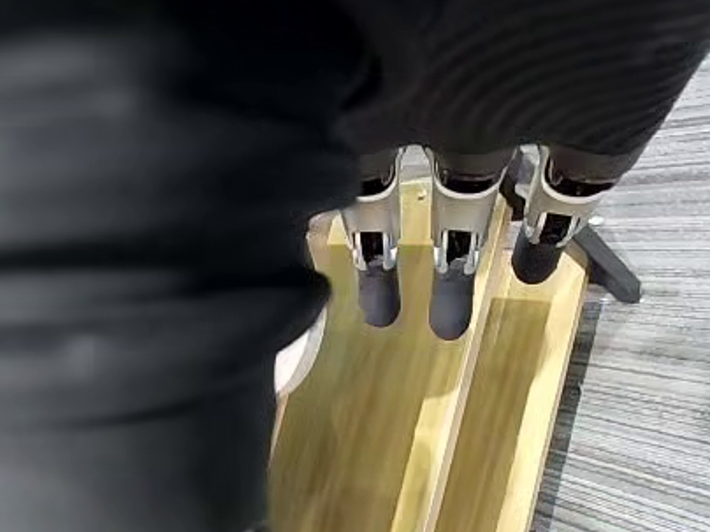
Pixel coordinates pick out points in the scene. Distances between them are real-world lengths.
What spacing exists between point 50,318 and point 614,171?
0.101m

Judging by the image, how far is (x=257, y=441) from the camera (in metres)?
0.059

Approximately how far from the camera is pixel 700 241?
537 mm

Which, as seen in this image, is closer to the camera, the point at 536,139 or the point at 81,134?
the point at 81,134

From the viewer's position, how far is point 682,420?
489 mm

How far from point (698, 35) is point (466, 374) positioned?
1.177 ft

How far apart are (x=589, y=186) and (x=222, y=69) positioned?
3.83 inches

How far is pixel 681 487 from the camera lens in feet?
1.540

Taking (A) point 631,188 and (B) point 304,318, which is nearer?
(B) point 304,318

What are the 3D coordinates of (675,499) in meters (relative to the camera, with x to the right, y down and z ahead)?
(0.322, 0.233, 0.469)

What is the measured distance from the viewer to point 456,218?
131 millimetres

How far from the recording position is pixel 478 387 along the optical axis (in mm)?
542

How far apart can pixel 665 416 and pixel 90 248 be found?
1.949 ft

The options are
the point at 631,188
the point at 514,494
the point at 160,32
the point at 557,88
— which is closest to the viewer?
the point at 160,32

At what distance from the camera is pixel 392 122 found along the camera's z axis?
0.074 metres

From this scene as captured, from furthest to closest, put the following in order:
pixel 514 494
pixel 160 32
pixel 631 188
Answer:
pixel 631 188, pixel 514 494, pixel 160 32

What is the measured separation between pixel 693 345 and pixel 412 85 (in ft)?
1.865

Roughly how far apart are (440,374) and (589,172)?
31.0cm

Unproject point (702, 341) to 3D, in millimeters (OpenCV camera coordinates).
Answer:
(359, 76, 502)

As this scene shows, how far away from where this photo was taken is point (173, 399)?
5.0 cm

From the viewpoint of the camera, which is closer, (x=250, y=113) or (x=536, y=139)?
(x=250, y=113)

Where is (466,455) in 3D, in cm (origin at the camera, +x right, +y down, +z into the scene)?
(11.8, 20.1, 52.9)

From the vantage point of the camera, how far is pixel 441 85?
0.222ft
